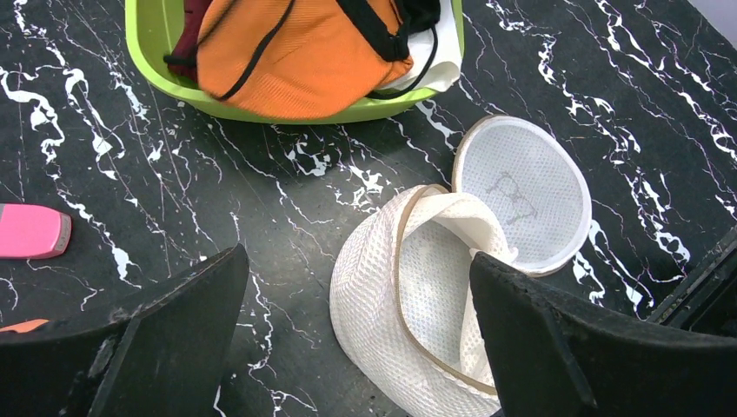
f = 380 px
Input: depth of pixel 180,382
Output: 95 millimeters from the camera.
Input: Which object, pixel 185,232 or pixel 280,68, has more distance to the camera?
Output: The more distant is pixel 185,232.
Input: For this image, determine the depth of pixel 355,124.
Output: Estimated at 376 millimeters.
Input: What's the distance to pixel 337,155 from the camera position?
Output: 367 millimeters.
